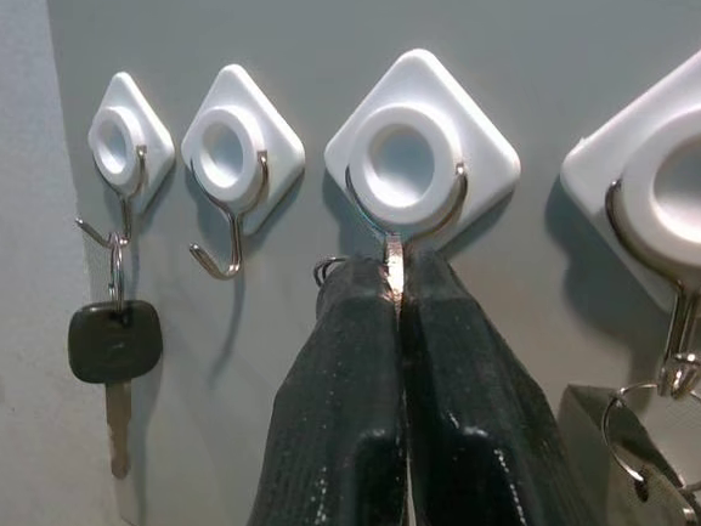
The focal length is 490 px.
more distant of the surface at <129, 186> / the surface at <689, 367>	the surface at <129, 186>
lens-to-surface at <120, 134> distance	17.5 centimetres
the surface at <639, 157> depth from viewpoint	8.3 centimetres
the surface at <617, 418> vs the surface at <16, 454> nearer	the surface at <617, 418>
